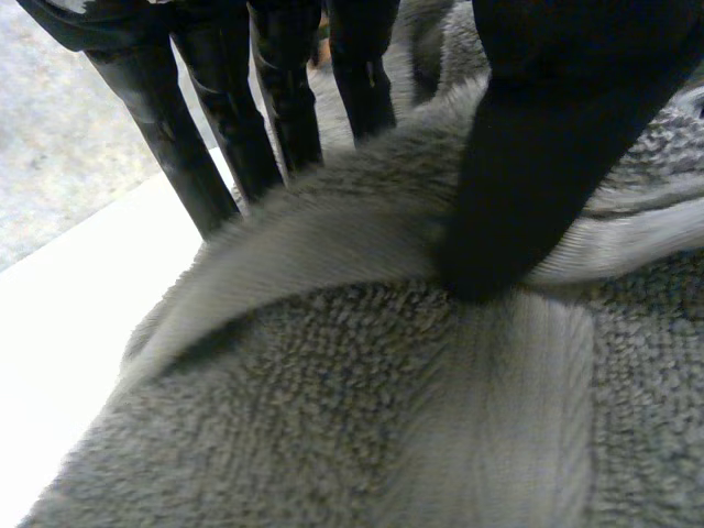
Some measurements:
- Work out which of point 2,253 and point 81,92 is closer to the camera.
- That would be point 2,253.
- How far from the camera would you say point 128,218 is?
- The camera is 0.658 m from point 128,218.
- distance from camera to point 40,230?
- I'd estimate 0.651 m.
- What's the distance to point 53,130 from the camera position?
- It's roughly 0.682 m from the lens.
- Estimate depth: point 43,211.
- It's 0.659 m away.
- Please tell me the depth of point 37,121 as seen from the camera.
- Somewhere near 0.665 m.
